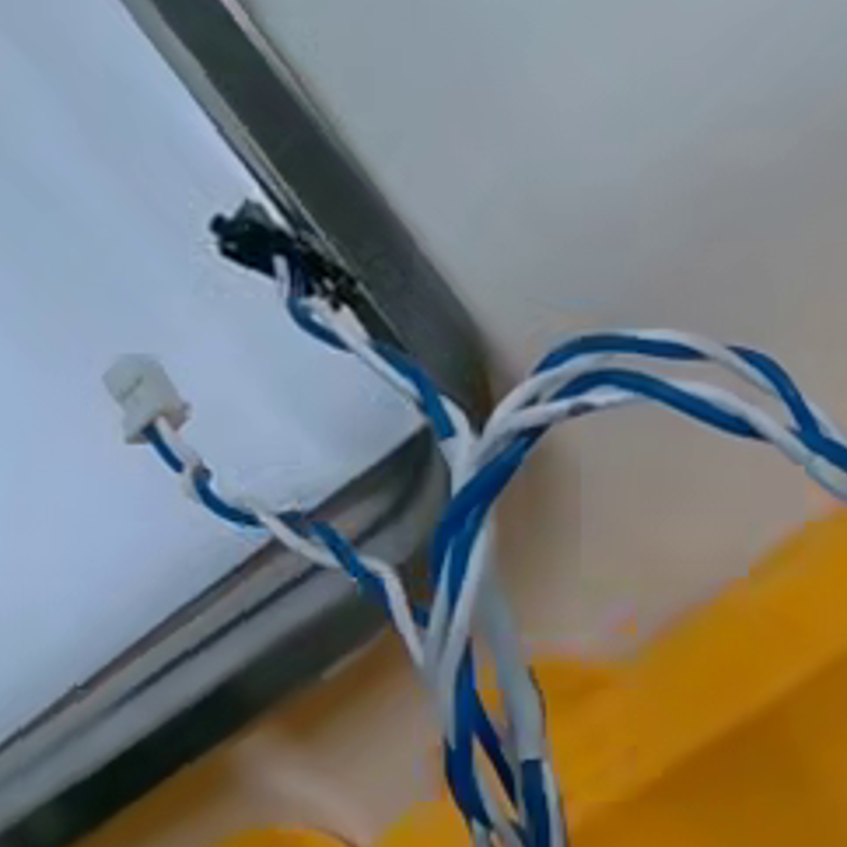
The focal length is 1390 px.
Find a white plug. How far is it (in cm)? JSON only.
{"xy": [141, 390], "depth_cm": 27.5}
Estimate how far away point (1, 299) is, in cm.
27.4
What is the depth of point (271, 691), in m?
0.251
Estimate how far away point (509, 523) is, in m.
0.276
